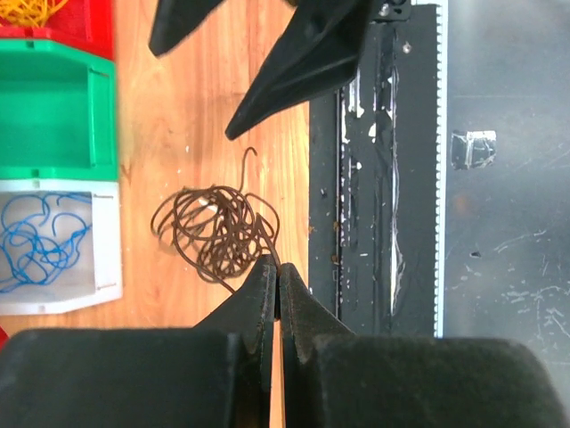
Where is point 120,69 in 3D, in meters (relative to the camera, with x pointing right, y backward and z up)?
(-0.179, -0.416, 0.158)

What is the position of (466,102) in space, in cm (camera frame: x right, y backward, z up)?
(22.0, -46.8, 13.4)

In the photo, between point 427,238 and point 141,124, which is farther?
point 427,238

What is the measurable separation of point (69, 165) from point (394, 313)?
40.5 cm

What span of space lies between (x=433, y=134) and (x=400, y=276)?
0.17 meters

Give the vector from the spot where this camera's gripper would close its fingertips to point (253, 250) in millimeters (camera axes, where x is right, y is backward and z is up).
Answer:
(-33, -292, -21)

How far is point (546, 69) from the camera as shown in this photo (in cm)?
48.2

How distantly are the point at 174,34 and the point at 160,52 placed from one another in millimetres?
13

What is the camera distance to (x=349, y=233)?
45.7 cm

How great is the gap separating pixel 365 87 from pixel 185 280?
30.5 cm

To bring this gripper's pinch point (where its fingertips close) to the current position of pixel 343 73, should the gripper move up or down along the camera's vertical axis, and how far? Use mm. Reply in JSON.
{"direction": "up", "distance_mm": 97}

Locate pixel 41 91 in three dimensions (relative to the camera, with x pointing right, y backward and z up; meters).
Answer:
(-0.260, -0.403, 0.130)

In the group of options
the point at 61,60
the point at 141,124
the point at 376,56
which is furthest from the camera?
the point at 376,56

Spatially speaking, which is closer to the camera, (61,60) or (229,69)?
(61,60)

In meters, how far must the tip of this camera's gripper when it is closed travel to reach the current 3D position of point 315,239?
0.32

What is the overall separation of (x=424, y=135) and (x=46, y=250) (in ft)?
1.46

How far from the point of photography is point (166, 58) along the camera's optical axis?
42.2 cm

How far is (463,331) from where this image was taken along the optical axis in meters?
0.47

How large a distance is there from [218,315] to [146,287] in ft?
1.21

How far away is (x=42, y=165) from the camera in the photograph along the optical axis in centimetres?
40.4

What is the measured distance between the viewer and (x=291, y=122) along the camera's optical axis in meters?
0.44

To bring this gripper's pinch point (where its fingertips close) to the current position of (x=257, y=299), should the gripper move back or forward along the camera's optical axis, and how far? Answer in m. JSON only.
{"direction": "back", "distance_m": 0.050}

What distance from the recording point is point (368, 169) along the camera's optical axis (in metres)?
0.46

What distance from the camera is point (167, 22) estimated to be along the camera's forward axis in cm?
21.1

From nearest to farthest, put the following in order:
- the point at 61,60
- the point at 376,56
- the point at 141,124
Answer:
the point at 61,60, the point at 141,124, the point at 376,56

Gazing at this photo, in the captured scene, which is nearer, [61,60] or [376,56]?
[61,60]

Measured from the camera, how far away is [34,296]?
1.161 feet
